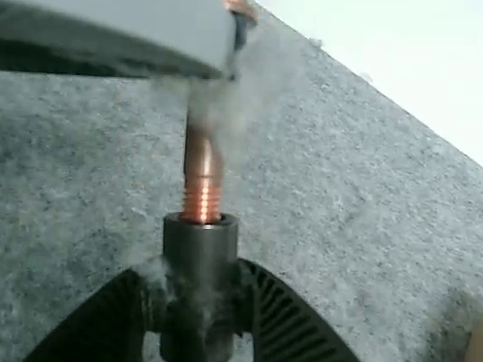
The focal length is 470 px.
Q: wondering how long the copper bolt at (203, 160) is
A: 2.3 cm.
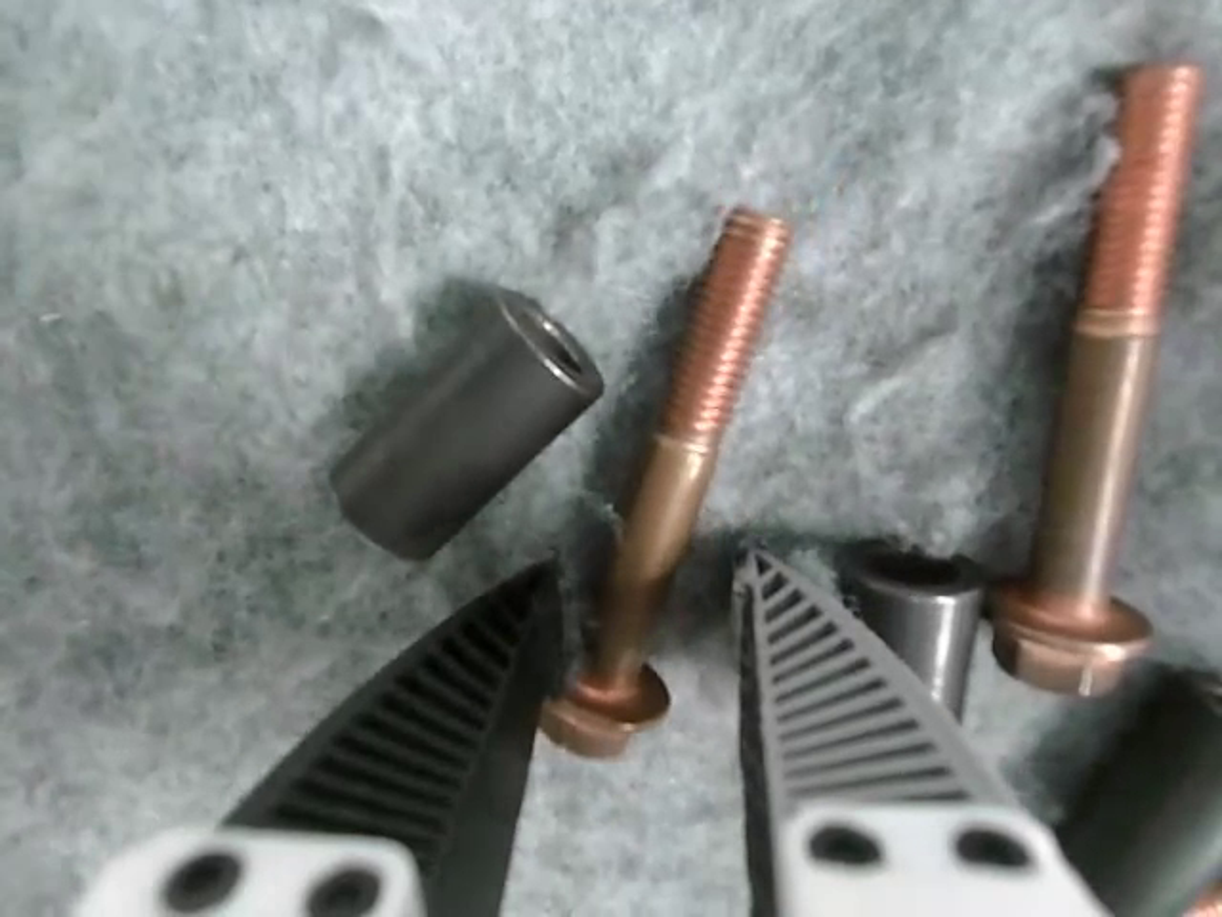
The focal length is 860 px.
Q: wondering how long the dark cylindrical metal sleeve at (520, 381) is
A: 3.6 cm.
